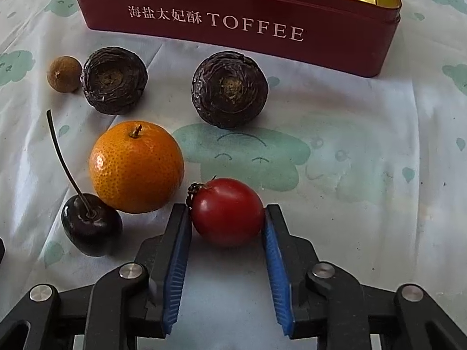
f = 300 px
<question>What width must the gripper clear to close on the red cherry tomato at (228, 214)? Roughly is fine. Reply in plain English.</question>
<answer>The red cherry tomato at (228, 214) is roughly 28 mm across.</answer>
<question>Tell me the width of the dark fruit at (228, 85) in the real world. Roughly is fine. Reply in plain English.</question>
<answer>A gripper closing on the dark fruit at (228, 85) needs an opening of about 37 mm.</answer>
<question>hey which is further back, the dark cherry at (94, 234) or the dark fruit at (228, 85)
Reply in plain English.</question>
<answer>Between the dark cherry at (94, 234) and the dark fruit at (228, 85), the object deeper in the scene is the dark fruit.</answer>
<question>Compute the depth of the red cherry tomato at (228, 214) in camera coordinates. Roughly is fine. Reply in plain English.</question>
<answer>From the lens, the red cherry tomato at (228, 214) is about 107 mm away.</answer>
